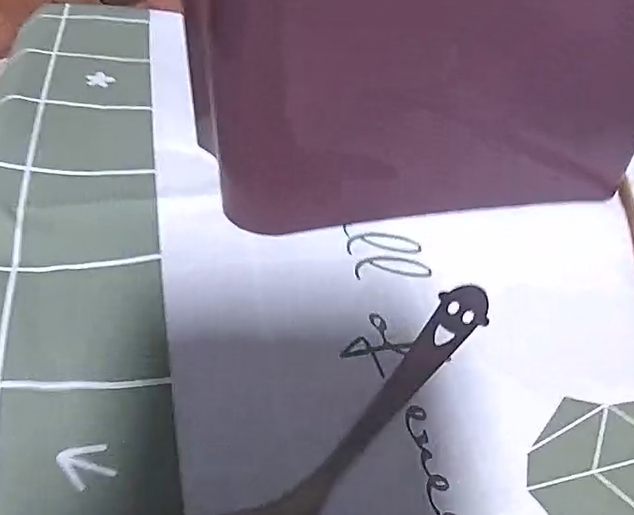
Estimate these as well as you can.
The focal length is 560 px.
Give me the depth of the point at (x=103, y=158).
~20.8cm
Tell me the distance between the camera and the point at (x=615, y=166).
~21.9cm
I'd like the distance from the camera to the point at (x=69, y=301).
~15.8cm
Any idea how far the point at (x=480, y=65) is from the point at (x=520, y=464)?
~11.8cm
